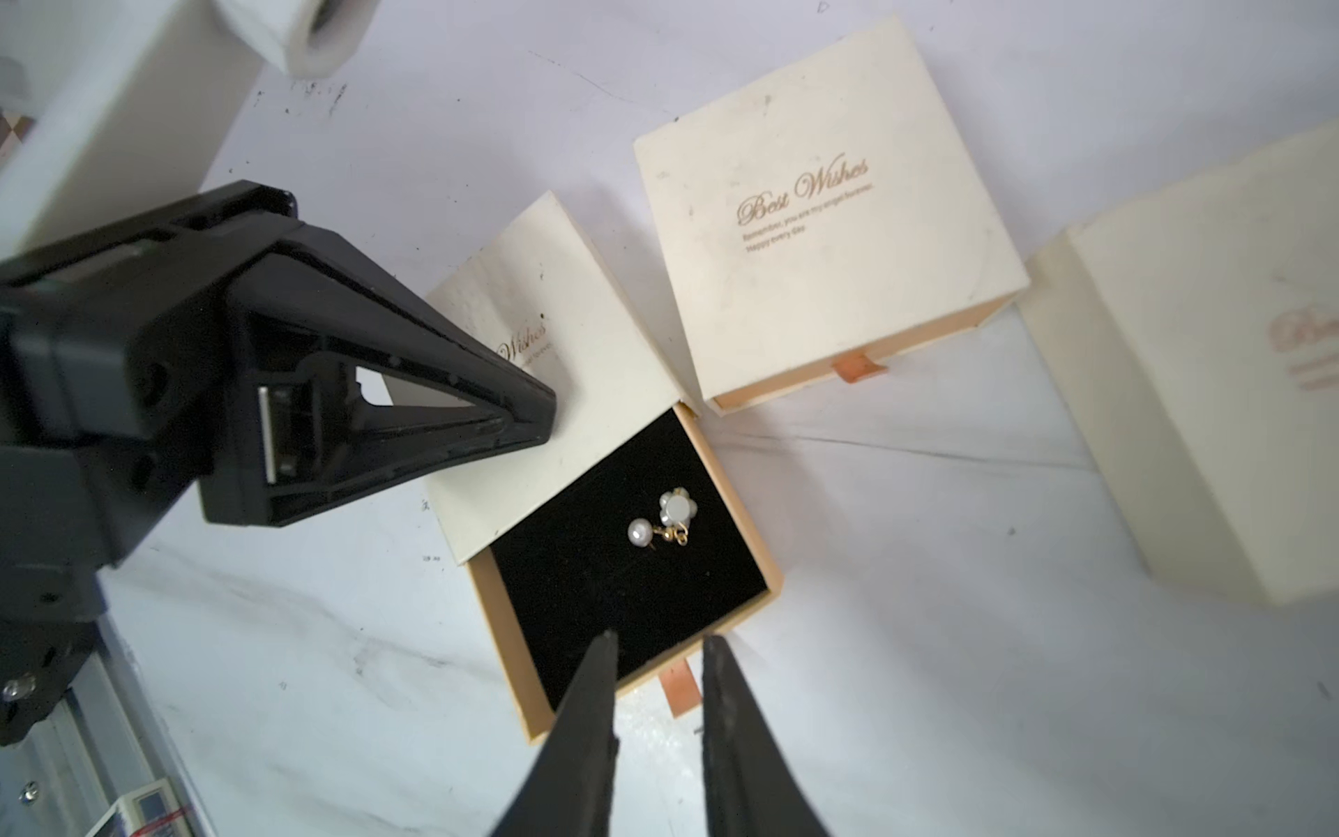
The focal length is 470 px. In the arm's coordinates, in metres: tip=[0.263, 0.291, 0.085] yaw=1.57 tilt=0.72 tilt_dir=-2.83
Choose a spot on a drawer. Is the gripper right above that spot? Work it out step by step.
Drawer: pixel (615, 602)
Spot straight below the gripper: (703, 618)
Offset right in the image ≈ -0.030 m
Offset up in the image ≈ 0.003 m
Image right, in the arm's axes = (cos(yaw), sin(yaw)) = (cos(1.57), sin(1.57)) = (0.001, 1.000)
Image up, in the arm's axes = (-sin(yaw), cos(yaw)) = (-1.000, 0.001)
Move = offset right × image right + offset up × image up = -0.030 × (0.001, 1.000) + 0.003 × (-1.000, 0.001) = (-0.003, -0.030) m
Target = tip + move = (0.263, 0.291) + (-0.003, -0.030) = (0.260, 0.261) m
Length of the move = √((-0.003)² + (-0.030)²) = 0.030 m
Lined up (within 0.02 m)? 0.030 ≥ 0.02, so no
